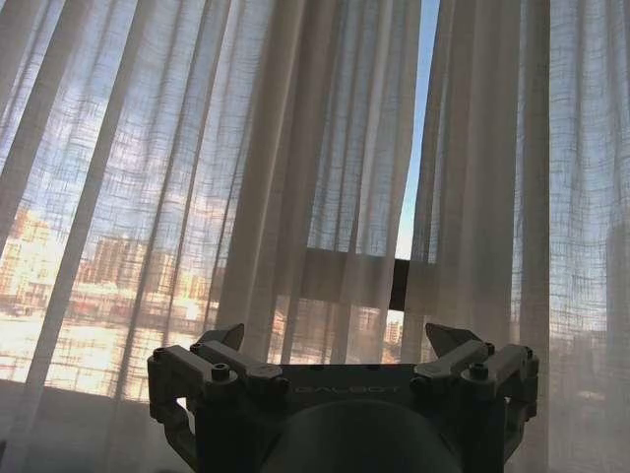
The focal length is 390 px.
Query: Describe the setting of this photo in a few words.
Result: Indoors, by a window
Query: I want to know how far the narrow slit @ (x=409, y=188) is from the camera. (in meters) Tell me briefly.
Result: That's 5.32 metres.
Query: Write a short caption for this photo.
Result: Sheer curtains with city behind
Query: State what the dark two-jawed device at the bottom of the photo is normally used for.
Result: It is normally used for grasping and holding objects.
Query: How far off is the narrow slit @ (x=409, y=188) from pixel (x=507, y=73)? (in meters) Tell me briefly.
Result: That's roughly 2.08 metres.
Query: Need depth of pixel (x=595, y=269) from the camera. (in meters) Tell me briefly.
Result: I'd estimate 4.68 metres.
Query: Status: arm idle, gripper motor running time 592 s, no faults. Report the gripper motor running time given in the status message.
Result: The gripper motor running time is 592 s.
